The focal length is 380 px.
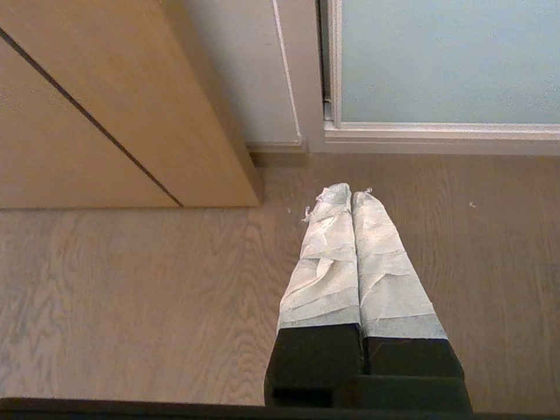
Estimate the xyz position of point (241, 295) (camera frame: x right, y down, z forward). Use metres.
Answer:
(-0.073, 0.165, 0.736)

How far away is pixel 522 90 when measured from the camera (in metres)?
0.62

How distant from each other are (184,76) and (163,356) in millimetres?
522

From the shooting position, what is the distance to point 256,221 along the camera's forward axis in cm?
79.1

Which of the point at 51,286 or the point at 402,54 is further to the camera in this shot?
the point at 51,286

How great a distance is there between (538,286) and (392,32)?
1.752ft

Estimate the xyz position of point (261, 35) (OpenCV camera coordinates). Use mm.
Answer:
(-25, -236, 516)

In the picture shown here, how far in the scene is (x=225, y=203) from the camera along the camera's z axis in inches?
30.38

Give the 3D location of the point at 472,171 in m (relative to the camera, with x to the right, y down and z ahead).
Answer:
(0.410, -0.083, 0.773)

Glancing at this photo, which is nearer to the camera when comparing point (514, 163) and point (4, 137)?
point (4, 137)

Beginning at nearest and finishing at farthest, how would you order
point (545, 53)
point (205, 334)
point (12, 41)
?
point (12, 41) < point (545, 53) < point (205, 334)

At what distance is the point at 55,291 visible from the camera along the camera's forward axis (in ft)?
2.58

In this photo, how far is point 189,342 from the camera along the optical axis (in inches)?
28.22

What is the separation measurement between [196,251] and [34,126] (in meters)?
0.36

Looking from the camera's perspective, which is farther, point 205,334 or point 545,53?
point 205,334

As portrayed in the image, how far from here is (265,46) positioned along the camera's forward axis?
0.54 meters

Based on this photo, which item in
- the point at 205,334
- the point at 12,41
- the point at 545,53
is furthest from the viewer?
the point at 205,334

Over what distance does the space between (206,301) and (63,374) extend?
290 mm

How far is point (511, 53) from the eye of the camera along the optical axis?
549mm

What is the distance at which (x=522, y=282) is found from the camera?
67.7 centimetres

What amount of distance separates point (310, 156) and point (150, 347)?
49.7 centimetres

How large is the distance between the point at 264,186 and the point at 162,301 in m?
0.31

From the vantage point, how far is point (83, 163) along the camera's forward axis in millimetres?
627
